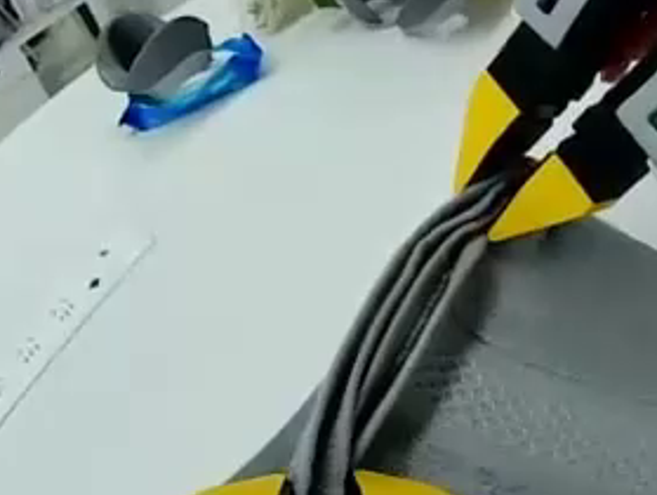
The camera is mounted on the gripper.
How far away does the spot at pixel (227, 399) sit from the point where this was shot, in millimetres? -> 246 millimetres.
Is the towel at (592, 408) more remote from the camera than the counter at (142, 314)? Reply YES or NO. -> NO.
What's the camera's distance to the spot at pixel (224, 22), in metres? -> 0.759 metres.
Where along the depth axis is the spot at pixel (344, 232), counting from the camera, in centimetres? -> 30.9 centimetres.
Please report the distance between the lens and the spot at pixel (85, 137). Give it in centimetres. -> 58.4 centimetres.
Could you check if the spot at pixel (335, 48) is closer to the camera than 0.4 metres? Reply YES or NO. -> NO.
